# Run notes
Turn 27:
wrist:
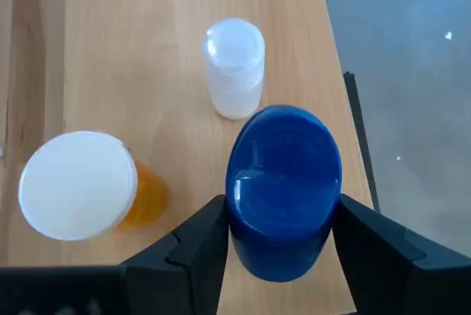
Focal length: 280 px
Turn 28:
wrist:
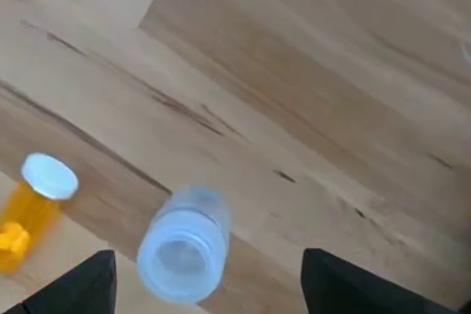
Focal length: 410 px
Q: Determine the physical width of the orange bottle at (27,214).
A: Around 1.1 inches.
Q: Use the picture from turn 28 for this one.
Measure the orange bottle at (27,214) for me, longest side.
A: Around 2.7 inches.
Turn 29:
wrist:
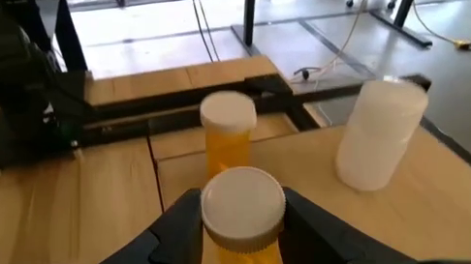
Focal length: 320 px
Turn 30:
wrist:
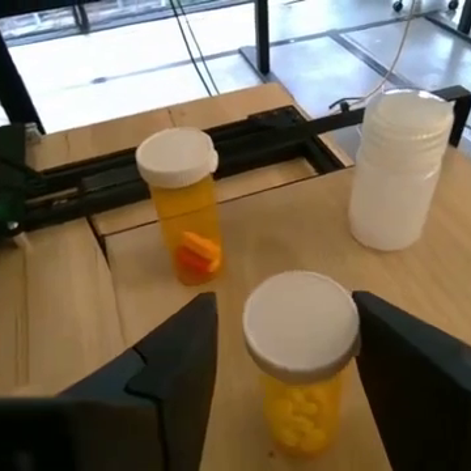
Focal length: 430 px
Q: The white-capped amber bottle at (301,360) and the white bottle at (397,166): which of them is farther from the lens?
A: The white bottle.
